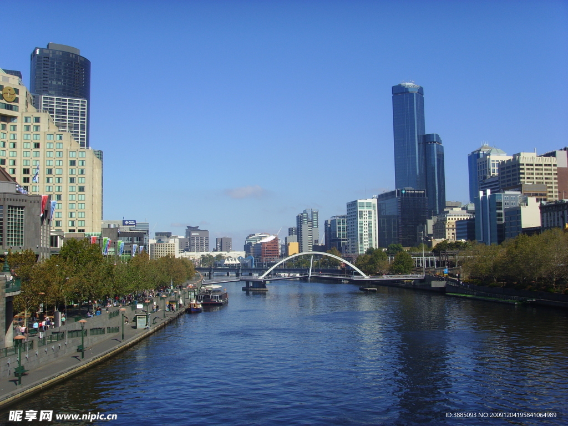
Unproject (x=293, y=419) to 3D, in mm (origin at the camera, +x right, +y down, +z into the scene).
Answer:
(641, 13602, 36219)

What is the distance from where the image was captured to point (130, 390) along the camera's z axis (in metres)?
42.8

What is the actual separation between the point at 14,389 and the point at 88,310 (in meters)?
33.2

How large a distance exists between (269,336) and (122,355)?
20.5m

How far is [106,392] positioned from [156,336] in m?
28.8

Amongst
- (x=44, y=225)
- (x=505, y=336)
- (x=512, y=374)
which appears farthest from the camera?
(x=44, y=225)

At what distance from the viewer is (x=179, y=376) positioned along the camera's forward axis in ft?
156

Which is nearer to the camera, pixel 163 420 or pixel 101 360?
pixel 163 420

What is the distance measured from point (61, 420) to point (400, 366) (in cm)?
2983

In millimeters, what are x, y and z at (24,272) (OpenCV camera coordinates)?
(-27411, 6290, 57875)

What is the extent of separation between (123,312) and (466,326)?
45.7 meters

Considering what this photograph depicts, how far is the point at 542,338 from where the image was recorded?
64188 millimetres

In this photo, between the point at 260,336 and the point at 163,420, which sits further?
the point at 260,336

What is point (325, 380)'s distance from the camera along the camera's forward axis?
151 feet

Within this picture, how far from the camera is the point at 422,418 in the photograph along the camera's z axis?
36.3 meters

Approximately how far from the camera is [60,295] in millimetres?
59312

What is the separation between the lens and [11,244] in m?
69.2

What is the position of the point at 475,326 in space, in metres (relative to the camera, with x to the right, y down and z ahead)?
(26.37, 15.61, 75.50)

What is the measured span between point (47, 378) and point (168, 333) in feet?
109

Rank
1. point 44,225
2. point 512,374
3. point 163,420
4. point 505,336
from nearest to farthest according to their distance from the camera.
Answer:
point 163,420 < point 512,374 < point 505,336 < point 44,225

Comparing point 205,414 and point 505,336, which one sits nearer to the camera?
point 205,414

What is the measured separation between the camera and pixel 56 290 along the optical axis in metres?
57.2

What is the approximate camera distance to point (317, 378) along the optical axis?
46875mm
